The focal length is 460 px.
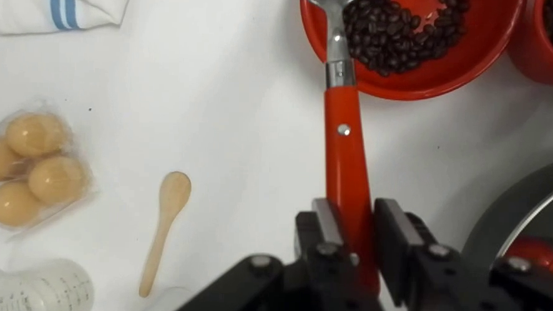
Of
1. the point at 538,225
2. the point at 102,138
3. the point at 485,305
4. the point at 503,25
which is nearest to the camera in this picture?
the point at 485,305

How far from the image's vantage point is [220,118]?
1.426 feet

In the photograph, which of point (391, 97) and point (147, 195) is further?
point (147, 195)

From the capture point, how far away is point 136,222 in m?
0.45

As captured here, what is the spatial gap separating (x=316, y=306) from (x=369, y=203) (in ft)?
0.23

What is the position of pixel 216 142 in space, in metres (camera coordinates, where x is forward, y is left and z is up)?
(0.435, 0.057, 0.013)

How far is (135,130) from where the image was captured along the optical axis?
0.45 metres

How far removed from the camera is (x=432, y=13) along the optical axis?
0.39 metres

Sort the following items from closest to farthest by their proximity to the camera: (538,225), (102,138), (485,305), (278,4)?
1. (485,305)
2. (538,225)
3. (278,4)
4. (102,138)

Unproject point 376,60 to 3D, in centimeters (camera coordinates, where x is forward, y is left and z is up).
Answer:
(39.2, -8.4, 8.0)

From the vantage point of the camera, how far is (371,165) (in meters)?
0.41

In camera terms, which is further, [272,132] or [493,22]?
[272,132]

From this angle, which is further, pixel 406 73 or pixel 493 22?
pixel 406 73

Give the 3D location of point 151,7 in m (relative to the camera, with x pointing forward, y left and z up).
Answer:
(0.447, 0.121, 0.142)

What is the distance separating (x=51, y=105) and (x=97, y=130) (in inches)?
2.27

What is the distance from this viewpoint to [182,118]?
17.38 inches

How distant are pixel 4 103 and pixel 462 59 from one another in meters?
0.45

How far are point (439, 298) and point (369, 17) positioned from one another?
323mm

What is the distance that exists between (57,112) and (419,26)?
35.7 cm

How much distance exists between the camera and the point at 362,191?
0.554 feet

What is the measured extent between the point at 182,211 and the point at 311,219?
30.4cm

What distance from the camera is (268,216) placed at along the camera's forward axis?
1.398ft

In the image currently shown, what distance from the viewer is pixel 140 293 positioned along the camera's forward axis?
1.475 ft
